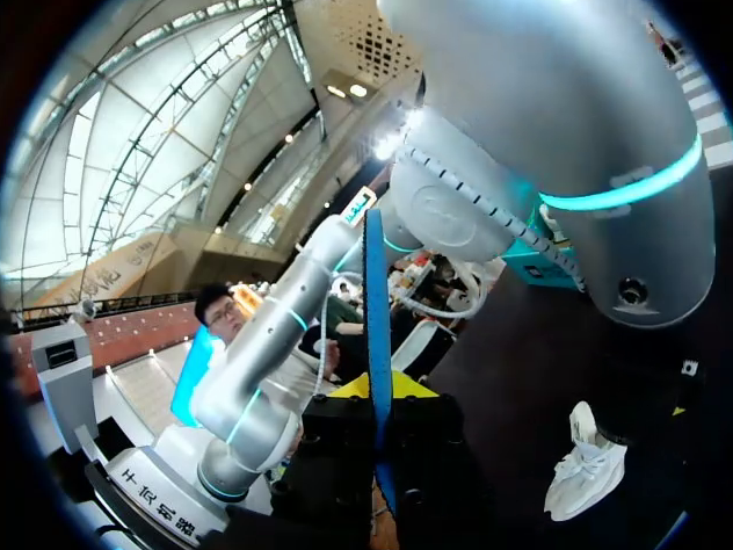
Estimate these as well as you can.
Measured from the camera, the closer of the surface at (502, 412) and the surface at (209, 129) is the surface at (502, 412).
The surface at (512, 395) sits 0.44 m from the camera.
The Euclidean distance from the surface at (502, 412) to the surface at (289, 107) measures 6.28 m.
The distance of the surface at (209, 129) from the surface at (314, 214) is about 4.31 m.
